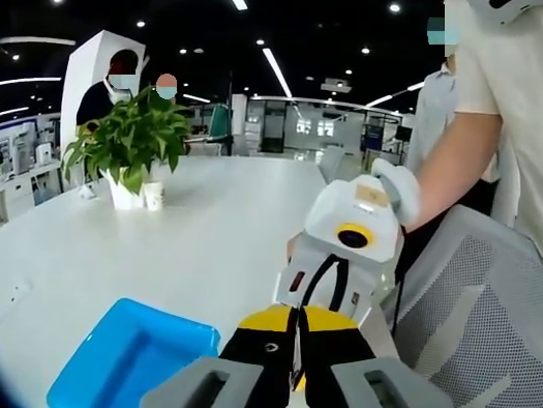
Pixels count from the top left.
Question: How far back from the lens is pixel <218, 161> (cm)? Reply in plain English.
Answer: Pixel <218, 161> sits 141.5 cm from the camera.

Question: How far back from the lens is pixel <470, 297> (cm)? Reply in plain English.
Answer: Pixel <470, 297> sits 16.6 cm from the camera.

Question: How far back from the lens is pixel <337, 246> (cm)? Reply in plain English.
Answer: Pixel <337, 246> sits 17.6 cm from the camera.

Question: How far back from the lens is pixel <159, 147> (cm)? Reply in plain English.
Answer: Pixel <159, 147> sits 48.6 cm from the camera.

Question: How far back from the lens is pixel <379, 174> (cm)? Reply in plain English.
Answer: Pixel <379, 174> sits 16.7 cm from the camera.

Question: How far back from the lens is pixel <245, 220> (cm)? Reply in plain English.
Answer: Pixel <245, 220> sits 51.9 cm from the camera.

